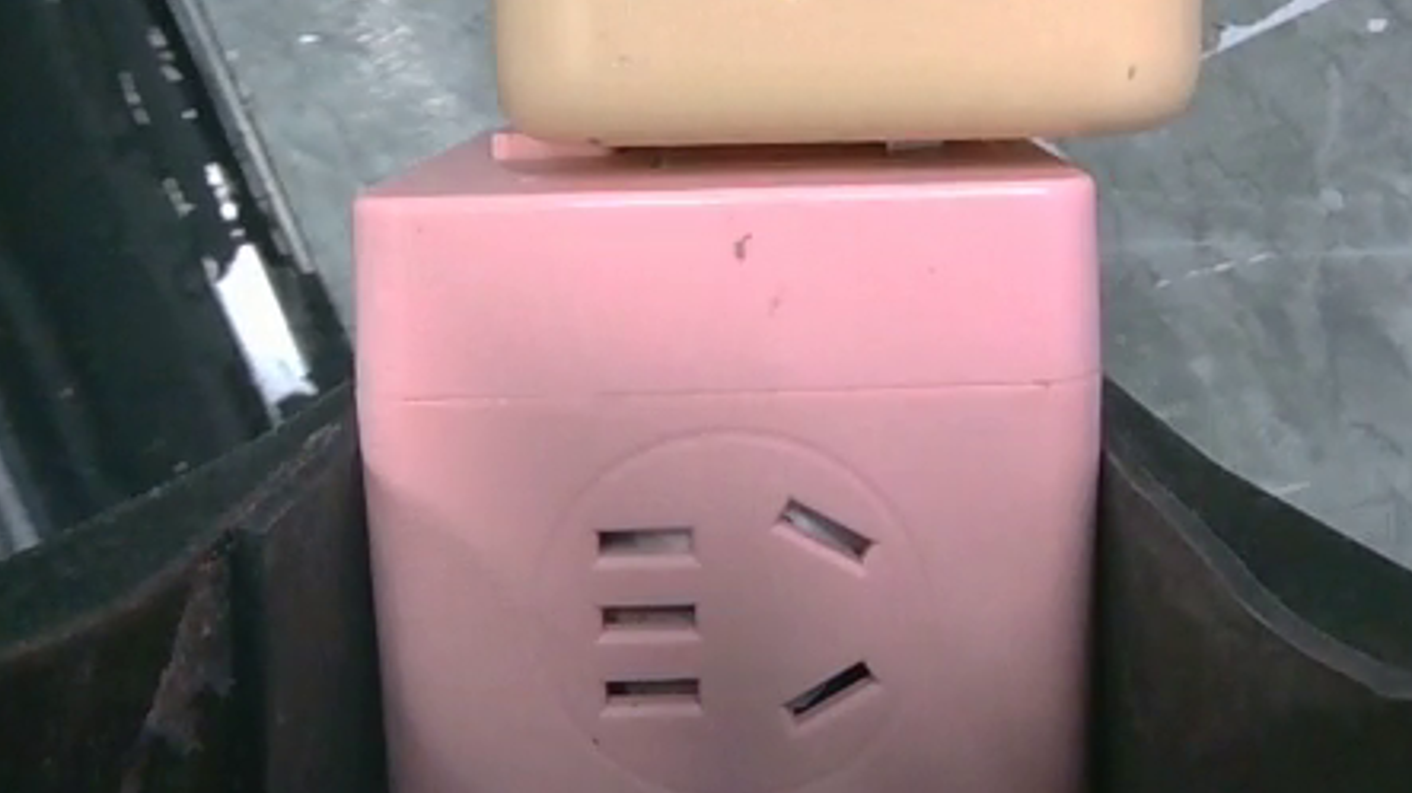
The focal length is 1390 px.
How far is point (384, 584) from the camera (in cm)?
11.1
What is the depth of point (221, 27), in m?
0.261
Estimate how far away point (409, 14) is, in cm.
25.7
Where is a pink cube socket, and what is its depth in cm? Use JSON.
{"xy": [725, 364], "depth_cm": 10.6}
